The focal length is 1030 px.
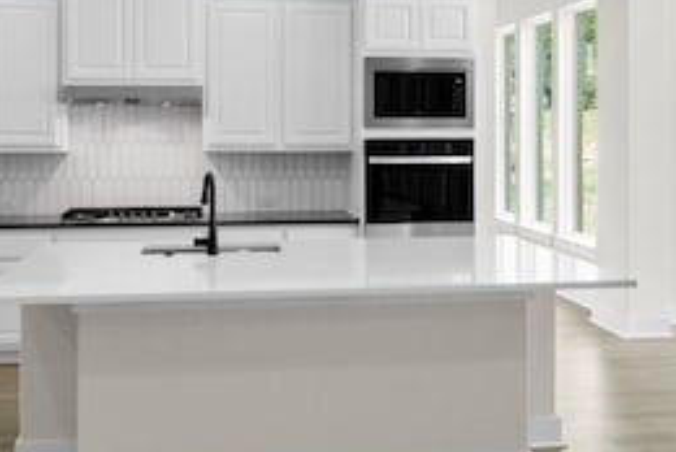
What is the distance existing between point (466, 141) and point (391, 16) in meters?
0.89

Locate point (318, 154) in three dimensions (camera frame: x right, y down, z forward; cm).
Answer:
(-13, -48, 681)

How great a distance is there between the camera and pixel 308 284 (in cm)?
348

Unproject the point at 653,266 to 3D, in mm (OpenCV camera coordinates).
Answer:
(2075, 251, 6896)

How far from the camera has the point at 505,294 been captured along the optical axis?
392 cm

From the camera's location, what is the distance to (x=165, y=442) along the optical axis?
12.6 feet

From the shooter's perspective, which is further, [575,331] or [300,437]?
[575,331]

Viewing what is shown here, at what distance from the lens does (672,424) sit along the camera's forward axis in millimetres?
4938

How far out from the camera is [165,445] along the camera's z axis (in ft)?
12.6

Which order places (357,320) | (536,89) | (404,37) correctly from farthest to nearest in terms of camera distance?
(536,89), (404,37), (357,320)

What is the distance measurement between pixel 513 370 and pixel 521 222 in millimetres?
5992

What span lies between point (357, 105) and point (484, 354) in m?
2.60

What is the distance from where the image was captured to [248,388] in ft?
12.7

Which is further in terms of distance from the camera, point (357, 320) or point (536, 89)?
point (536, 89)

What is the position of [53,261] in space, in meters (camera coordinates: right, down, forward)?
(-1.11, 0.13, 4.01)

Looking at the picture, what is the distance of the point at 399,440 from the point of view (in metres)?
3.99

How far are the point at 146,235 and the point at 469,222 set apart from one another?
194 cm

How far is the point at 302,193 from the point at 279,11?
1.25m

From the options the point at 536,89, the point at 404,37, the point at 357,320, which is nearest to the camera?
the point at 357,320

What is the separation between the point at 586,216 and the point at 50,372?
18.1 ft

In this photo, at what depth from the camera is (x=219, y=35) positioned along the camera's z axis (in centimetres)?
622

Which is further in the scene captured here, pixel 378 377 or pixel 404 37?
pixel 404 37

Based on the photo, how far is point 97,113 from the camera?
6528 millimetres
